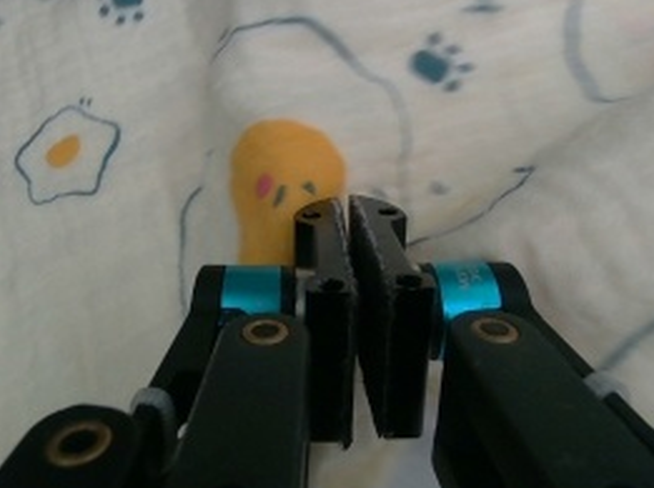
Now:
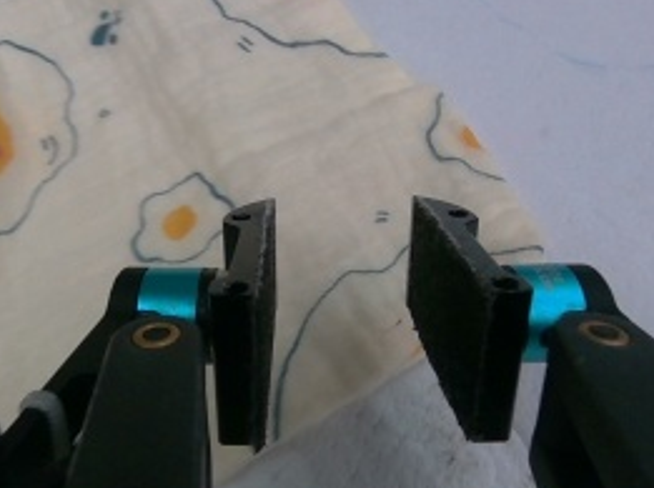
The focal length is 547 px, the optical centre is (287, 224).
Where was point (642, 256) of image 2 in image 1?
out of view
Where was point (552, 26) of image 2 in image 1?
out of view
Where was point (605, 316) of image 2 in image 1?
on the gripper
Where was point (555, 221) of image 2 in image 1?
out of view
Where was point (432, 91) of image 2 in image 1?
out of view
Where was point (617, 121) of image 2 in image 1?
out of view
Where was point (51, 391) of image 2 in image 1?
on the gripper
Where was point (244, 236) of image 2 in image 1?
on the gripper
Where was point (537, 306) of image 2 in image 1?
on the gripper
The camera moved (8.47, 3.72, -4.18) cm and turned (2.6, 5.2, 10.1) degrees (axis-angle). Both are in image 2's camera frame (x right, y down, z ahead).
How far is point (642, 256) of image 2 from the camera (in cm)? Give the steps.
Match in image 1: out of view, so can't triangulate
Depth by eye ≈ 12.5 cm
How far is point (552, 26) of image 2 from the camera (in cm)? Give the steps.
Match in image 1: out of view, so can't triangulate
Depth by eye ≈ 15.9 cm
